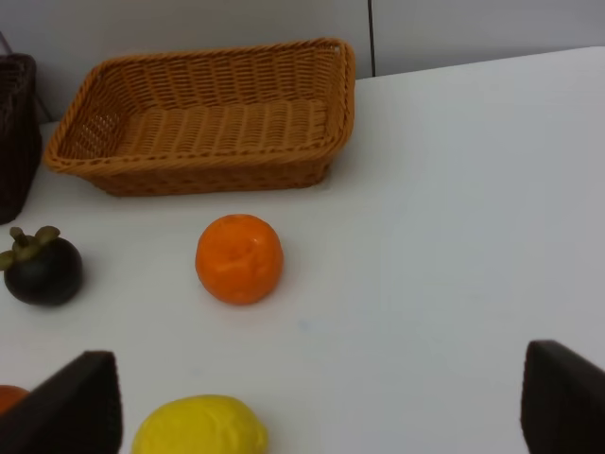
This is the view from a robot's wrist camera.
Going by the picture, should the lemon be shifted right or left to make it more off-centre?
left
If the lemon were slid straight up to the top edge of the photo, would it still be in the left half?
yes
